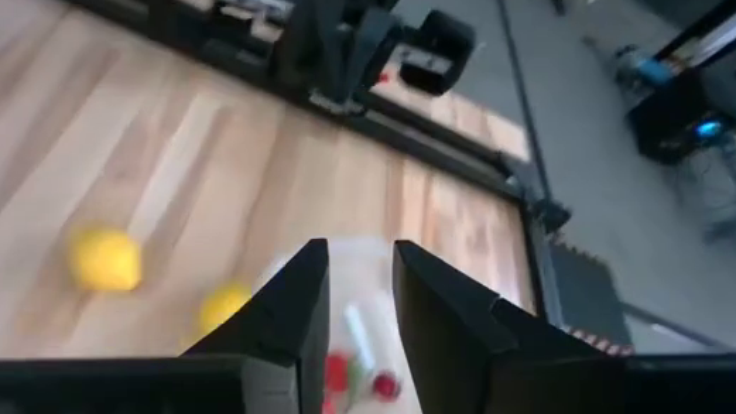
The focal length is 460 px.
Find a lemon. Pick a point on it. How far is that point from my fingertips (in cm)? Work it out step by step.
Where the fingertips would meet: at (372, 259), depth ≈ 10.9 cm
Lemon: at (106, 255), depth ≈ 32.7 cm
Forward = object depth − fingertip depth = 32.7 − 10.9 = 21.8 cm
Right of the fingertips ≈ -16.8 cm
Down from the fingertips ≈ 3.4 cm
Total distance = √(forward² + right² + down²) = √(21.8² + (-16.8)² + 3.4²) = 27.7 cm
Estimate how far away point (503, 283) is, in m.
0.540
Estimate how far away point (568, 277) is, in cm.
65.7
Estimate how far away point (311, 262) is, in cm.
9.2
